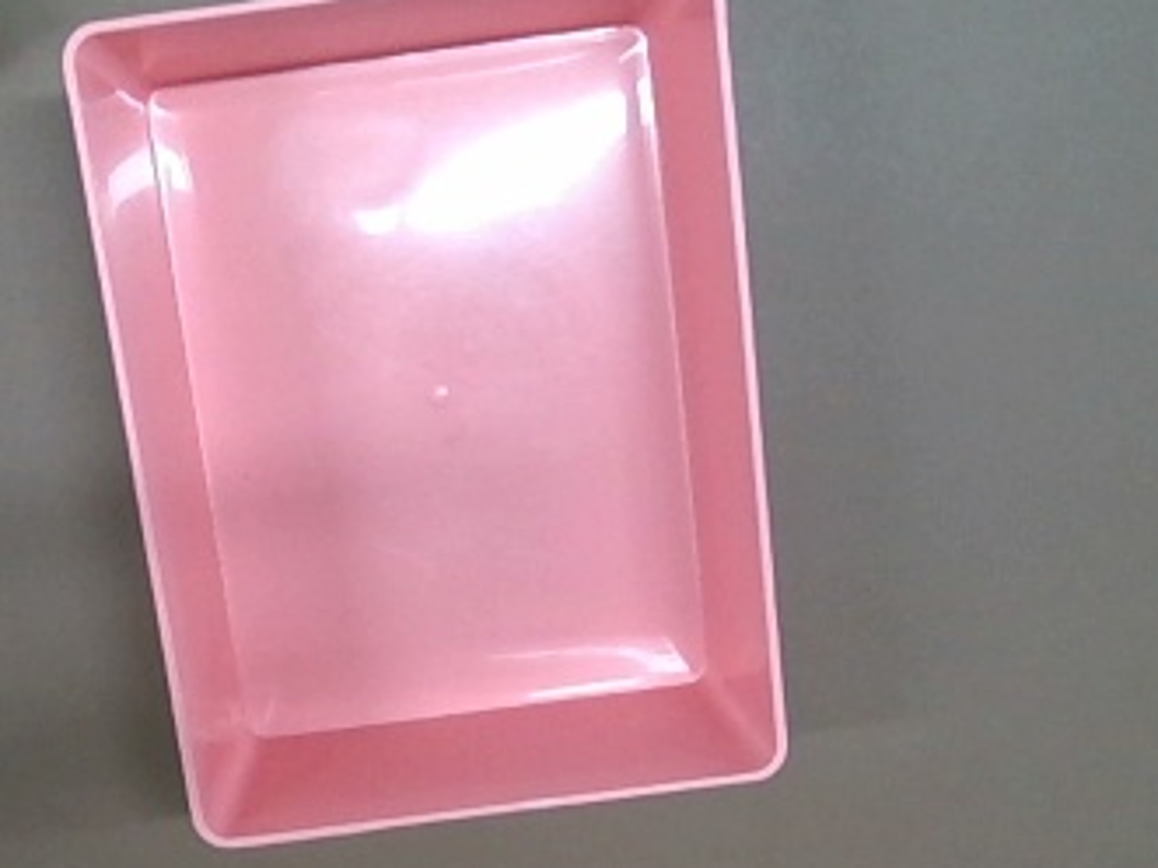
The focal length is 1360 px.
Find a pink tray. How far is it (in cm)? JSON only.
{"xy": [418, 225], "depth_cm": 59.3}
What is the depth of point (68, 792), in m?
0.64
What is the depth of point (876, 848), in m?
0.65
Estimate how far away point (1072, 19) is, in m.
0.58
